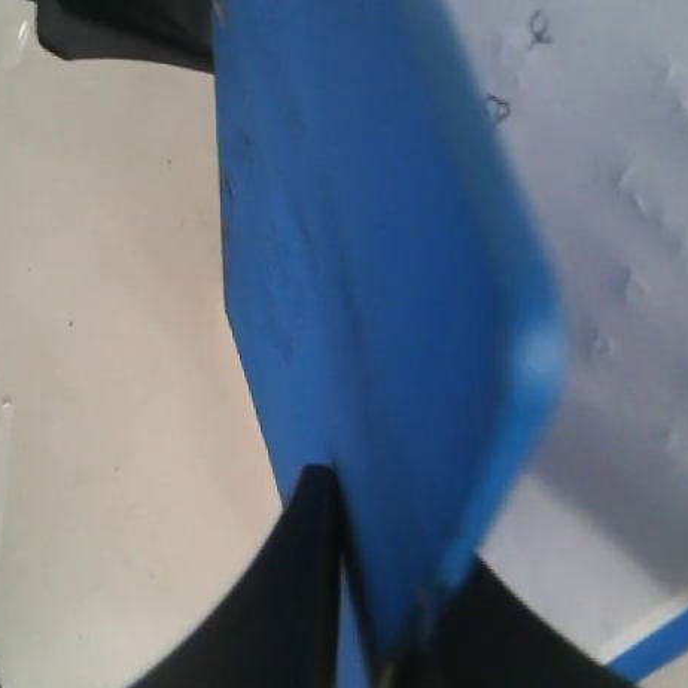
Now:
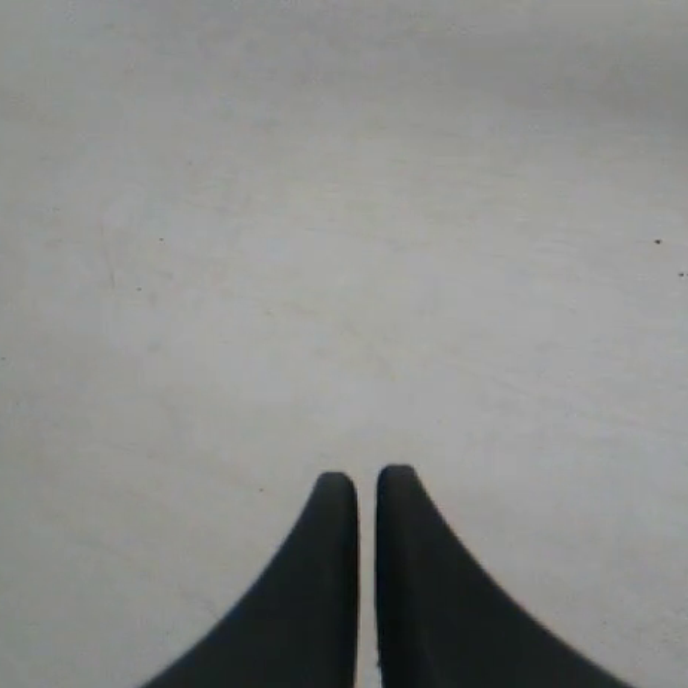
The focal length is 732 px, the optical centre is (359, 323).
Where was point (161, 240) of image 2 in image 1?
out of view
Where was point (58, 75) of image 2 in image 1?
out of view
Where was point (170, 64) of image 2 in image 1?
out of view
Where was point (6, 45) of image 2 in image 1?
out of view
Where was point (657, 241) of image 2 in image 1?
out of view
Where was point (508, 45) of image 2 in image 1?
out of view
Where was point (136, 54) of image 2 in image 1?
out of view
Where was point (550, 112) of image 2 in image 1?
out of view
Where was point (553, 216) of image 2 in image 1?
out of view
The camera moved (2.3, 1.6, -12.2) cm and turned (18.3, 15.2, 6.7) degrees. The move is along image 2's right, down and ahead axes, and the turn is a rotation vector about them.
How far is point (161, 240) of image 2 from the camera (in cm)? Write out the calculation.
Match in image 1: out of view, so can't triangulate
Depth by eye ≈ 40.6 cm
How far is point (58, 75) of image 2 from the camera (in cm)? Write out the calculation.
Match in image 1: out of view, so can't triangulate
Depth by eye ≈ 52.0 cm
